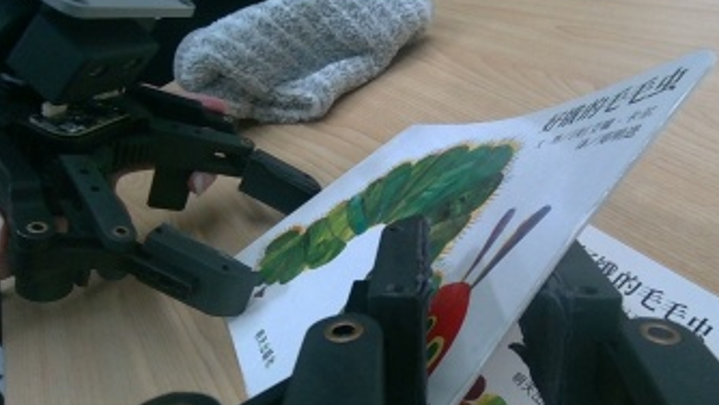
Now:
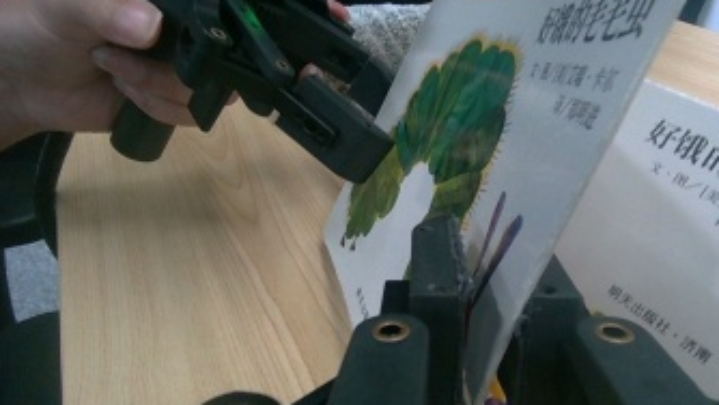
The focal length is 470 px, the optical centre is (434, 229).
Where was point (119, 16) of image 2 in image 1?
out of view
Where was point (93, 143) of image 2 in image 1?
hidden
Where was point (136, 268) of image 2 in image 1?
[76, 342]
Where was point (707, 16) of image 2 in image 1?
out of view
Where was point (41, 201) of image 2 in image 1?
out of view
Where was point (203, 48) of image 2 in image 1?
moved
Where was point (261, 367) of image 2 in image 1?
out of view
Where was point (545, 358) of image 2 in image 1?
on the gripper
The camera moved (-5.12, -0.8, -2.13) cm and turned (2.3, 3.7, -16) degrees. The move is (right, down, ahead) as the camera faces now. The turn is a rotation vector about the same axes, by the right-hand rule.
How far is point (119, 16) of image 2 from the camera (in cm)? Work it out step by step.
Match in image 1: out of view, so can't triangulate
Estimated depth ~ 16.9 cm
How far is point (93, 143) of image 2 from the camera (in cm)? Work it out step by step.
Match in image 1: hidden, so can't triangulate
Estimated depth ~ 34.2 cm
